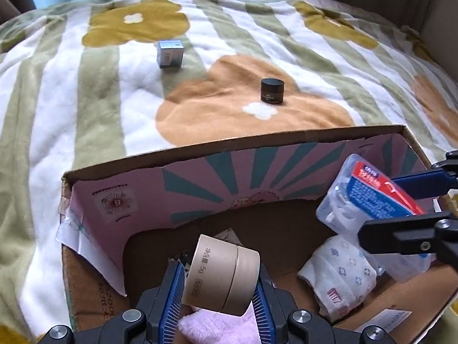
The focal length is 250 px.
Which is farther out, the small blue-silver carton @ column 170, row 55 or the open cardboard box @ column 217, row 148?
That would be the small blue-silver carton.
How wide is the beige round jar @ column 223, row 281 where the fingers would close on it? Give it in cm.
2.9 cm or so.
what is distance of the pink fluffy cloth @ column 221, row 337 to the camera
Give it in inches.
Approximately 6.3 in.
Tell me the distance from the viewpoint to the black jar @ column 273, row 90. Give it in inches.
12.9 in from the camera.
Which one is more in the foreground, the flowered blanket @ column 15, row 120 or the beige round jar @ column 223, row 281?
Closer: the beige round jar
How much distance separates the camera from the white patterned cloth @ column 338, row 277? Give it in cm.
Approximately 19.3 cm.
